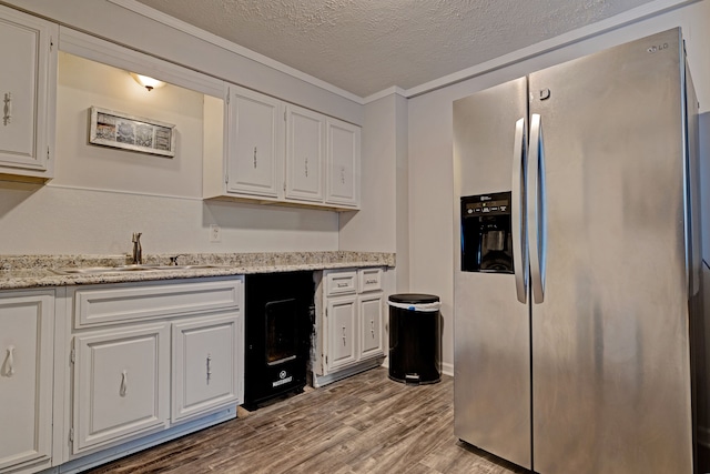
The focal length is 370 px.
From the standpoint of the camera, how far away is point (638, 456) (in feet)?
4.54

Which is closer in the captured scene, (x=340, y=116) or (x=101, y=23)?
(x=101, y=23)

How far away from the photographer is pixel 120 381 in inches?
70.3

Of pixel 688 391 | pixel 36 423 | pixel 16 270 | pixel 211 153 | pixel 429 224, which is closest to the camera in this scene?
pixel 688 391

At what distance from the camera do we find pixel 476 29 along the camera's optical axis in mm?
2467

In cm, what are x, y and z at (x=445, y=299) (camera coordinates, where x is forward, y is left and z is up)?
(321, -78, -54)

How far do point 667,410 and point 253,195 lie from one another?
101 inches

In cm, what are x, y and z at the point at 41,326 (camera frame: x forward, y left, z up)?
(158, 133, -38)

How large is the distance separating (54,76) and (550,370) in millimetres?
2817

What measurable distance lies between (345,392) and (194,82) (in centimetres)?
239

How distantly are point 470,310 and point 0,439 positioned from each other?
82.4 inches

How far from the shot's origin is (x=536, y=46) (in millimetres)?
2666

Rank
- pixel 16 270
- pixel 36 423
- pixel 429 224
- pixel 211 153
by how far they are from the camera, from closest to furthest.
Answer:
pixel 36 423 → pixel 16 270 → pixel 211 153 → pixel 429 224

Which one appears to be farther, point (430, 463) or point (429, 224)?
point (429, 224)

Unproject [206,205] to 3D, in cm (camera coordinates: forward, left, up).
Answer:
(285, 114, 24)

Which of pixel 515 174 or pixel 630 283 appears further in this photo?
pixel 515 174

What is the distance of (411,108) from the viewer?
11.5 ft

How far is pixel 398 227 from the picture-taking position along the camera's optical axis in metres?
3.34

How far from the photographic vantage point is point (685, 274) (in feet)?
4.29

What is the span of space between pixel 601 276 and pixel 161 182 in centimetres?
267

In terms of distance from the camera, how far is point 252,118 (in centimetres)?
279

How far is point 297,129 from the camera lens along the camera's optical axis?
3094 millimetres

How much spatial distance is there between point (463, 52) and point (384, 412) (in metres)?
2.62
